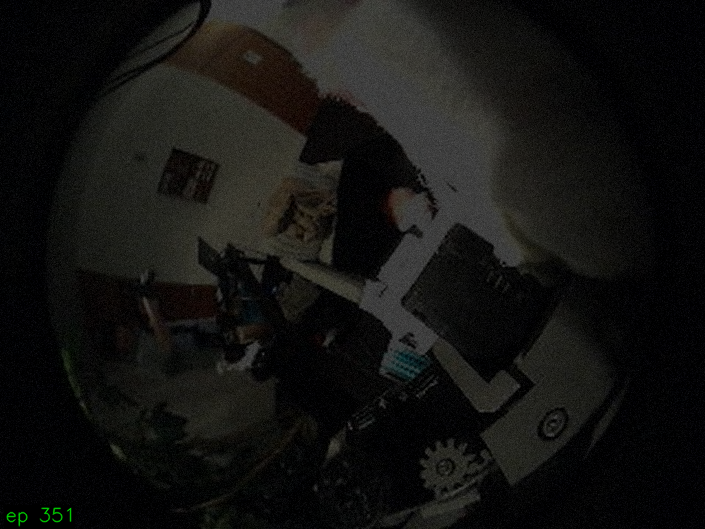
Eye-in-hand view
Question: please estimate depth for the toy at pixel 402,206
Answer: ~438 millimeters

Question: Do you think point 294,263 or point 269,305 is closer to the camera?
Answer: Point 269,305

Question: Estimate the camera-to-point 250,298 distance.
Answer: ~847 millimeters

